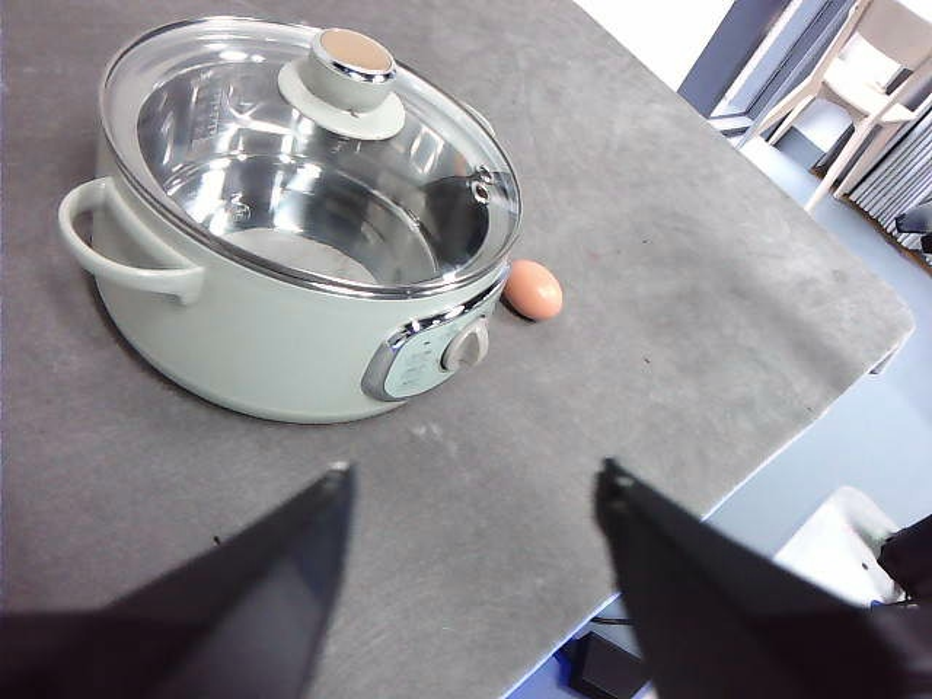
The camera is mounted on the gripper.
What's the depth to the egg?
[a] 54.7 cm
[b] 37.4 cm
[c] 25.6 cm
[a] 54.7 cm

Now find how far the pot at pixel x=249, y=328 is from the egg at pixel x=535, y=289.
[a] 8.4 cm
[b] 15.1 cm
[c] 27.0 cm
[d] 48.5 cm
[c] 27.0 cm

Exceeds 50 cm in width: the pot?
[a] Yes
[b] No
[b] No

